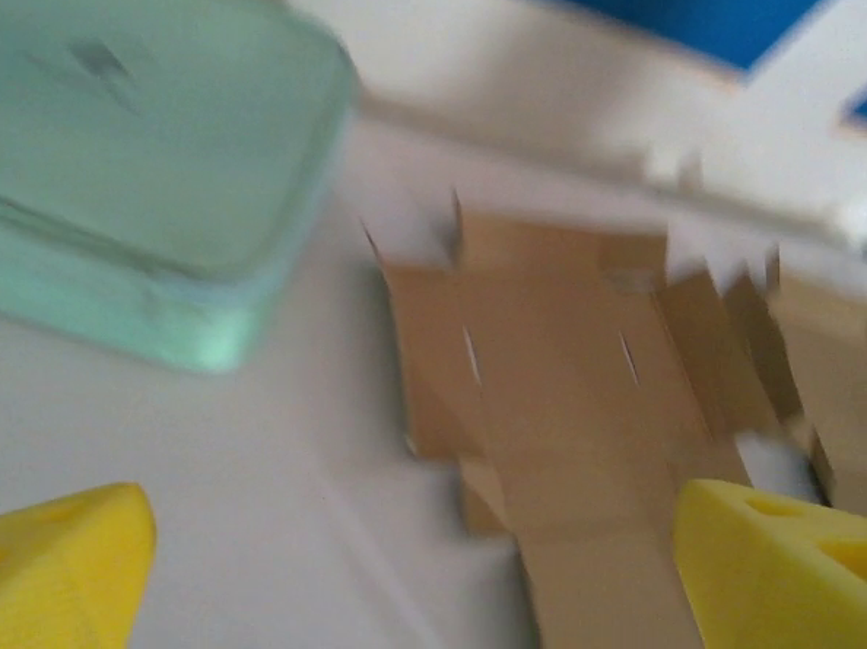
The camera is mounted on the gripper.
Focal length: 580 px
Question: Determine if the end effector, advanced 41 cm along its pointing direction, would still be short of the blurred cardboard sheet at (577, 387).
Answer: no

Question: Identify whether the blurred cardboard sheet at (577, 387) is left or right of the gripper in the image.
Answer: right

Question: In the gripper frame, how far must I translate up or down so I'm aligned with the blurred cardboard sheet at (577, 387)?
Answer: down: 17.3 cm

